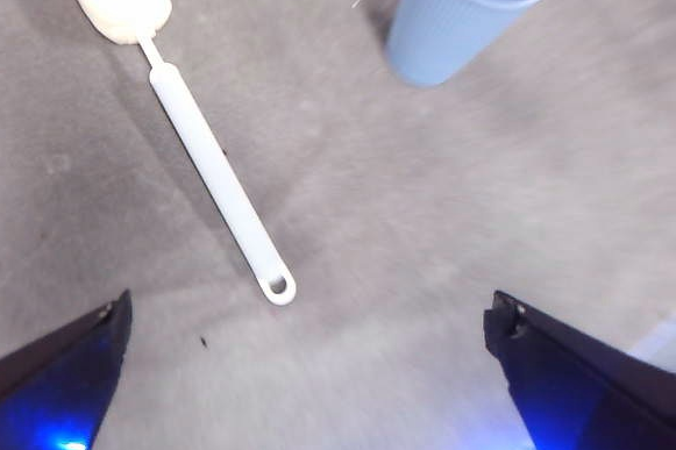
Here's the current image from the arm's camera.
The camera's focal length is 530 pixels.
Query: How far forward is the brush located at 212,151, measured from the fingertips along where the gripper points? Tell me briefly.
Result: Roughly 19.8 cm ahead of the tips.
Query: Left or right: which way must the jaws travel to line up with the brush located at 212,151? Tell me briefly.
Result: Left, judging by the image.
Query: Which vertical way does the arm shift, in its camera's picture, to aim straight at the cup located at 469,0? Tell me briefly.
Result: Up, as the camera sees it.
